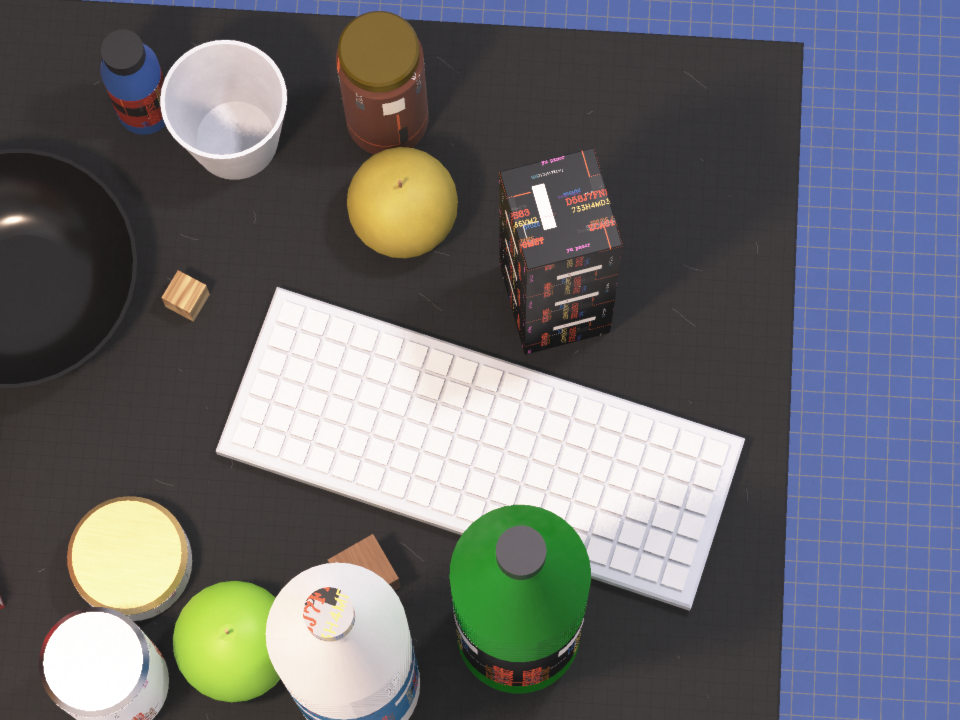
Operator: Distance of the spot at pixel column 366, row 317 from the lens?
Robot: About 1.85 m from the camera.
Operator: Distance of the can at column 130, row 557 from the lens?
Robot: About 1.78 m from the camera.
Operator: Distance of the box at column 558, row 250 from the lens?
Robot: About 1.65 m from the camera.
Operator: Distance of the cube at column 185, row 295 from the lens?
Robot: About 1.84 m from the camera.
